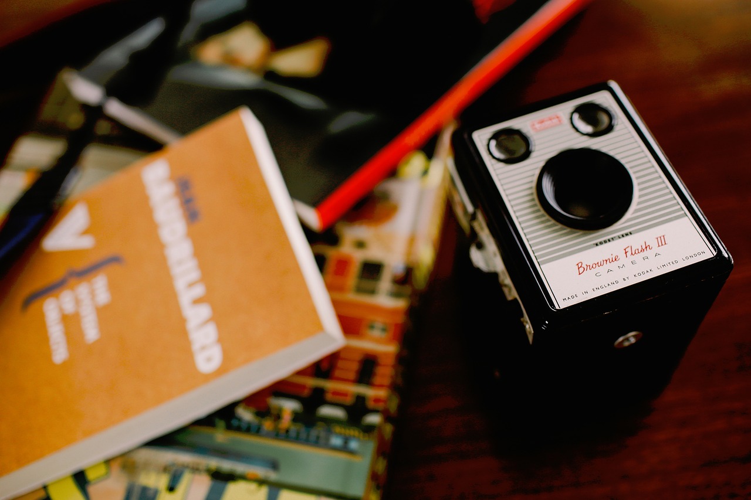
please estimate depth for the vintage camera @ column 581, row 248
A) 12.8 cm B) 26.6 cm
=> B)
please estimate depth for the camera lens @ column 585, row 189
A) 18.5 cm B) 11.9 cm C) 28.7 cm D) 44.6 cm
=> C)
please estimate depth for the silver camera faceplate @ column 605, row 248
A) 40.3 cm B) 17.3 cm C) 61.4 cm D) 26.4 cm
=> D)
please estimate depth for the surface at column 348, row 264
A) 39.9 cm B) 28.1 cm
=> A)
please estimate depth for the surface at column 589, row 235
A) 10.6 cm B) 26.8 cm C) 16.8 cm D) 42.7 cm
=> B)
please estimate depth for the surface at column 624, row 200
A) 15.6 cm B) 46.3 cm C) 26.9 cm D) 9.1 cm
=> C)
